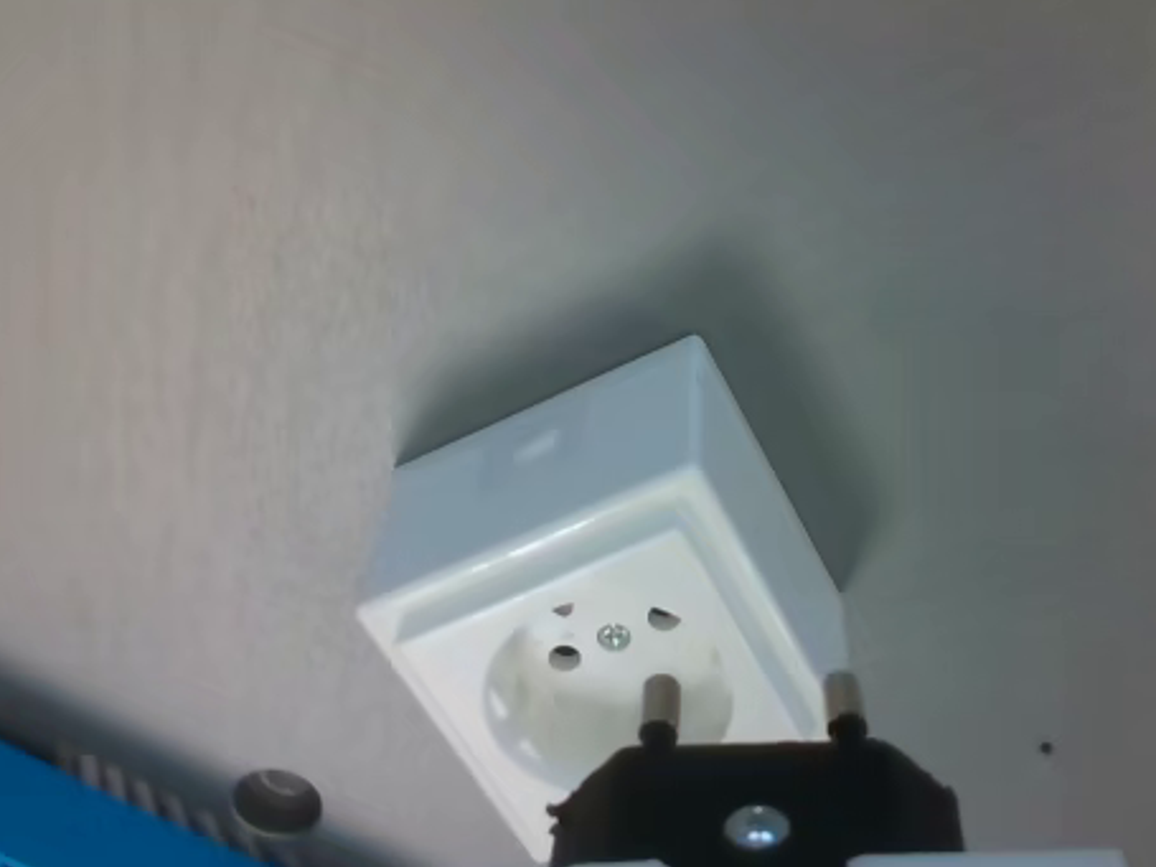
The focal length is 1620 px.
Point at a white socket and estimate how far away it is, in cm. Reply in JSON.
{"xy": [605, 540], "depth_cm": 24.5}
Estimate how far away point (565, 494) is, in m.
0.25
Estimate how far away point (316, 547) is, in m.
0.30
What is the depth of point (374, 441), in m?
0.29
